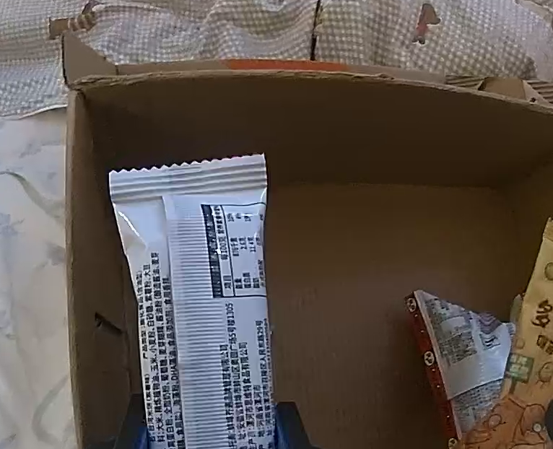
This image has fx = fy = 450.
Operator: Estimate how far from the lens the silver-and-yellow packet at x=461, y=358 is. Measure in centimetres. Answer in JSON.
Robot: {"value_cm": 20.4}
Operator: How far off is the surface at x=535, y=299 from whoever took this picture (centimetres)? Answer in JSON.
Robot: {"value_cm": 14.3}
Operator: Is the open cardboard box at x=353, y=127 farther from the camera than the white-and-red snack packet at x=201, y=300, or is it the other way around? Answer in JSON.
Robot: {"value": "open cardboard box"}
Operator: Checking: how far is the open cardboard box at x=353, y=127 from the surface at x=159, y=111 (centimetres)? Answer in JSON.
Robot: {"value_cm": 9.0}
